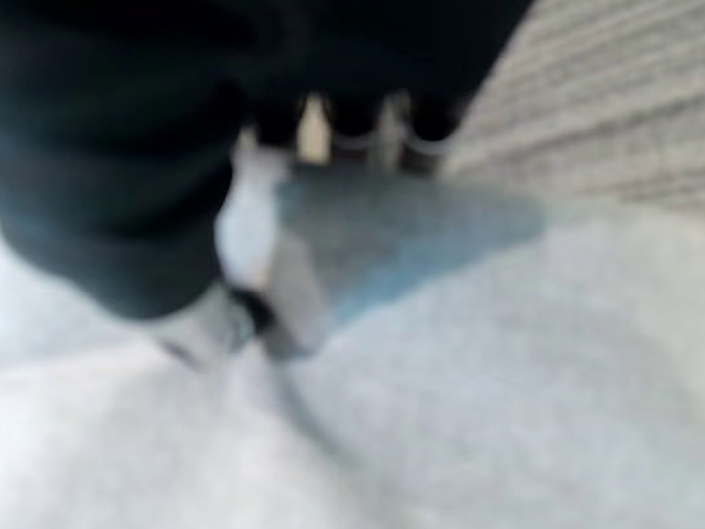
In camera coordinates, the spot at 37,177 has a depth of 2.0 inches.
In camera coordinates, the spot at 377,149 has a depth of 6.8 inches.
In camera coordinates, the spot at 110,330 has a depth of 6.1 inches.
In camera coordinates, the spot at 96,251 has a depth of 2.5 inches.
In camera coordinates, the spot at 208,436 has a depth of 5.4 inches.
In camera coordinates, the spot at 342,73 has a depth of 3.1 inches.
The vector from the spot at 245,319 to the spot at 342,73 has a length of 3.6 inches.
